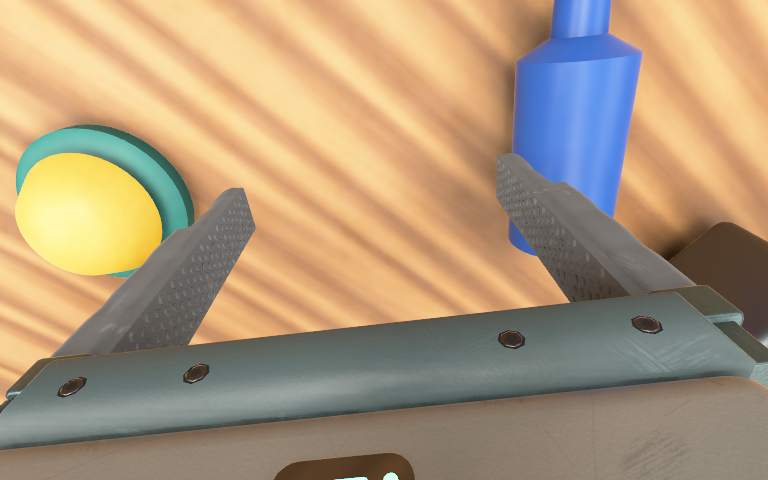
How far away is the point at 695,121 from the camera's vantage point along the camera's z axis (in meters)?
0.297

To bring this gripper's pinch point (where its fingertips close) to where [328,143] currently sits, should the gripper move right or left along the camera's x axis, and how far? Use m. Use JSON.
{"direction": "left", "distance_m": 0.035}

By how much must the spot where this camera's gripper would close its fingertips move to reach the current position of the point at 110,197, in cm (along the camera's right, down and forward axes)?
(-17.8, -0.4, 6.0)

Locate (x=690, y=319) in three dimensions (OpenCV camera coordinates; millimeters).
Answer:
(55, 14, 71)

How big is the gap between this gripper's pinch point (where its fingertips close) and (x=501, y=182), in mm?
65

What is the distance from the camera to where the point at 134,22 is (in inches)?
10.19

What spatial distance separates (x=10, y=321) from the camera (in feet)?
1.217

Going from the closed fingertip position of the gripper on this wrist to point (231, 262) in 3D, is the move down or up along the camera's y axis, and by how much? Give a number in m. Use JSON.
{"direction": "down", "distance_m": 0.034}

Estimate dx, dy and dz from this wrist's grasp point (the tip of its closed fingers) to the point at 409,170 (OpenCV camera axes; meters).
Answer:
(0.026, -0.030, 0.103)

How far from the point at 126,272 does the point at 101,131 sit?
0.115m

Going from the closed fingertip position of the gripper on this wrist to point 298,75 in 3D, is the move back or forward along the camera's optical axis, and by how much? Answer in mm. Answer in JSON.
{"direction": "forward", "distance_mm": 69}

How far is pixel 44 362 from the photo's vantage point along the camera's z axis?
0.097 metres

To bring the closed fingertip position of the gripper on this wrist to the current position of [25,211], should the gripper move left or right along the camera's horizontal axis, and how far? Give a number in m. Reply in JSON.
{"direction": "left", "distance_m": 0.232}

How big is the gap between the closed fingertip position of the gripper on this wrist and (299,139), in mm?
118

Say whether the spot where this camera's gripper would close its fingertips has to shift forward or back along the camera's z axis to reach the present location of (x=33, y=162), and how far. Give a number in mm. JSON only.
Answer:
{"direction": "forward", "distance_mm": 76}

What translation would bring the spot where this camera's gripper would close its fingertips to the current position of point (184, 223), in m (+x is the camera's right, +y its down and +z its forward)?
(-0.150, 0.012, 0.105)

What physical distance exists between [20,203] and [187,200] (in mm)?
100

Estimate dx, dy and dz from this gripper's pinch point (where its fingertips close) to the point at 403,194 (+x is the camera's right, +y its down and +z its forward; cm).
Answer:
(2.2, -1.2, 11.3)

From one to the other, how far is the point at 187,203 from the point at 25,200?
9.6 cm

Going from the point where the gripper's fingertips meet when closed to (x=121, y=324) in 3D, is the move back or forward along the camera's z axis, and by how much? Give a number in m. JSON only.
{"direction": "back", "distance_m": 0.097}
